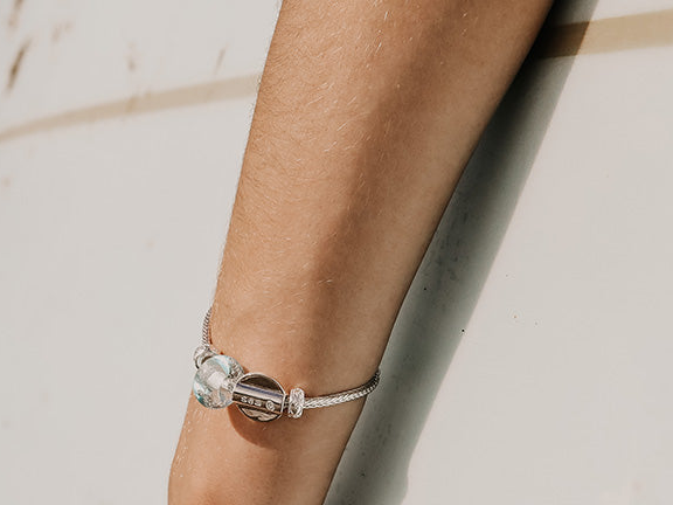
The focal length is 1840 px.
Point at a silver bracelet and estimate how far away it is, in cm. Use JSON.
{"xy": [255, 386], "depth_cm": 63.1}
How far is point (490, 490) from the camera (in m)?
0.614
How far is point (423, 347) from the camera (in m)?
0.658
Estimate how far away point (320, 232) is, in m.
0.619
